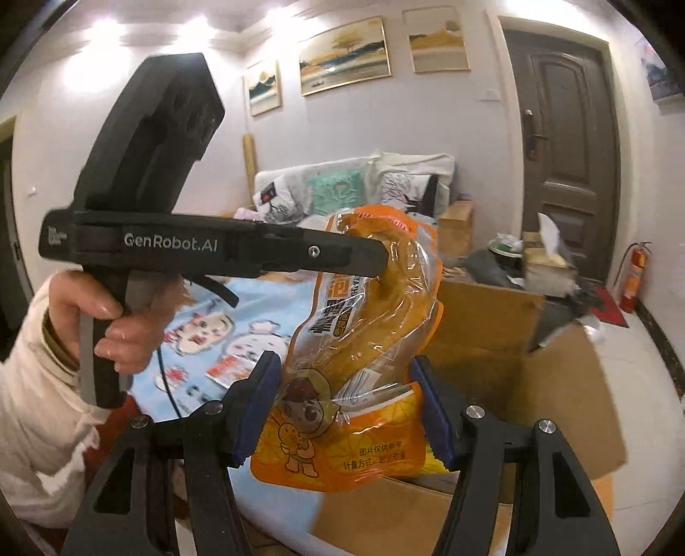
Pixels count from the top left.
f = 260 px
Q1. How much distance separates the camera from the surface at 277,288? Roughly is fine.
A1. About 685 millimeters

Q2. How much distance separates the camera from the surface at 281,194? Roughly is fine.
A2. About 2059 millimeters

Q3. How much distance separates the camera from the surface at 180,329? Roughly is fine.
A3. About 519 millimeters

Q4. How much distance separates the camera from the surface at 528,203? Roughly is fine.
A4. About 1499 millimeters

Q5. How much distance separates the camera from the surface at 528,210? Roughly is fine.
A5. About 1520 millimeters

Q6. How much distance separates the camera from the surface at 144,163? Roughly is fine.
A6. About 69 millimeters

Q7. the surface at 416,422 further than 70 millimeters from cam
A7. Yes

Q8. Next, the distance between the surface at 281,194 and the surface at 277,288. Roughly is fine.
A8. About 1625 millimeters

